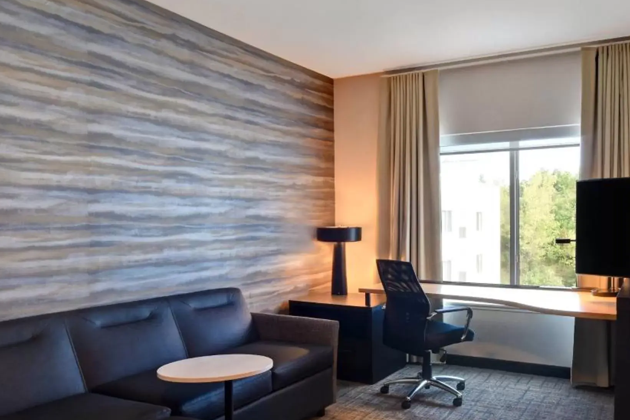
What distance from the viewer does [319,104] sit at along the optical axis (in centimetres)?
508

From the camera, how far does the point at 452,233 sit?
4.68 metres

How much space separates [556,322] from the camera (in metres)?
3.98

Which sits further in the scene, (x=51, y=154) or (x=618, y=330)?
(x=51, y=154)

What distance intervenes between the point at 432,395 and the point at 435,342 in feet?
1.66

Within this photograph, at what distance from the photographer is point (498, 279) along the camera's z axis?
4.39m

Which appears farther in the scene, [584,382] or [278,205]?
[278,205]

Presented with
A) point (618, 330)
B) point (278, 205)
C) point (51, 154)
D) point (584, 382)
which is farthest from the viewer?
point (278, 205)

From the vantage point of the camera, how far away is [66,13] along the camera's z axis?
126 inches

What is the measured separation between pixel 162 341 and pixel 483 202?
2.91 metres

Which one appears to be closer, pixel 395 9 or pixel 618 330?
pixel 618 330

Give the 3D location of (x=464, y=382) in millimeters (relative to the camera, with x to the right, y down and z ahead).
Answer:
(1198, 1384, 3799)

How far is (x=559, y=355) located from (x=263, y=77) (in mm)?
3419

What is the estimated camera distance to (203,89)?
394cm

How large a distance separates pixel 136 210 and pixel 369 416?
2.03m

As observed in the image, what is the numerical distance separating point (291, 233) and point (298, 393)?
67.9 inches

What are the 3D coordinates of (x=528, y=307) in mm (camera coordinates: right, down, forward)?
(1437, 656, 3160)

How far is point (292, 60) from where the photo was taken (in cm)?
470

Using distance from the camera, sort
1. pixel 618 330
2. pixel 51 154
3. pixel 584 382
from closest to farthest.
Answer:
pixel 618 330, pixel 51 154, pixel 584 382

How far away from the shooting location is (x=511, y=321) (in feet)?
13.8

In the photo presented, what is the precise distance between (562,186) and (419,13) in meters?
1.88

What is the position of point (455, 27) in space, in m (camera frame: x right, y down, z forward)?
(1.05, -1.33, 3.69)

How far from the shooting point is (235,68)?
4196 millimetres
